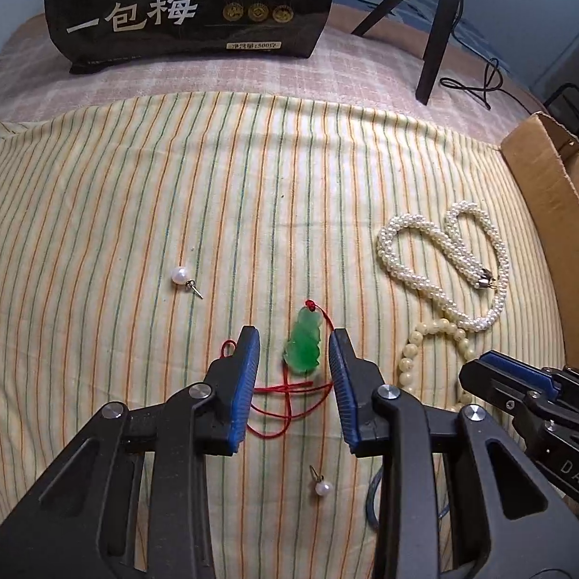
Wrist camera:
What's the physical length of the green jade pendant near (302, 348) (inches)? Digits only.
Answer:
1.3
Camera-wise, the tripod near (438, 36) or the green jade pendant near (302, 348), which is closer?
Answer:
green jade pendant
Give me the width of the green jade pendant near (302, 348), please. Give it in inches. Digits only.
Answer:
0.6
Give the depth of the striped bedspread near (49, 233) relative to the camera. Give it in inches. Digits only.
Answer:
4.9
